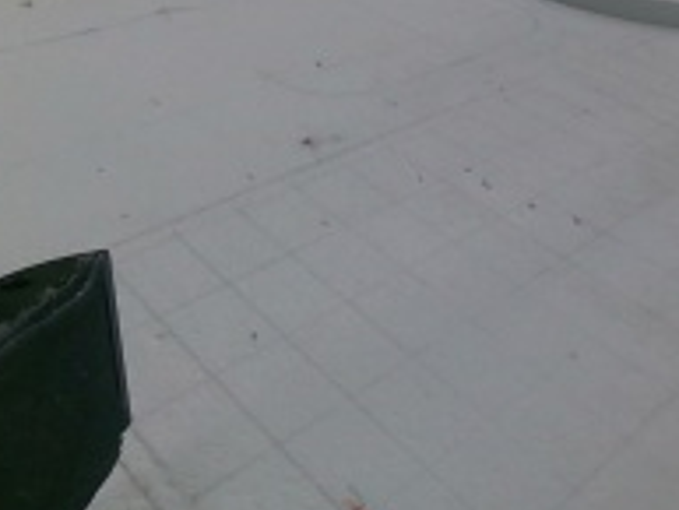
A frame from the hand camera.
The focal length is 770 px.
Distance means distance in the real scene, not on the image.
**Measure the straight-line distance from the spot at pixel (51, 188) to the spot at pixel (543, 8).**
25.6 centimetres

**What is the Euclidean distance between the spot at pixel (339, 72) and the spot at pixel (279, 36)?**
4.0 centimetres

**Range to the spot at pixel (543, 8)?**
37.1 centimetres

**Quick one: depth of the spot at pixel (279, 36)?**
32.2 centimetres

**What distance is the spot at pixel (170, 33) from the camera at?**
31.6 centimetres

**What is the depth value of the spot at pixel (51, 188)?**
22.6 centimetres

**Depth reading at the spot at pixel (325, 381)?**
17.2 centimetres

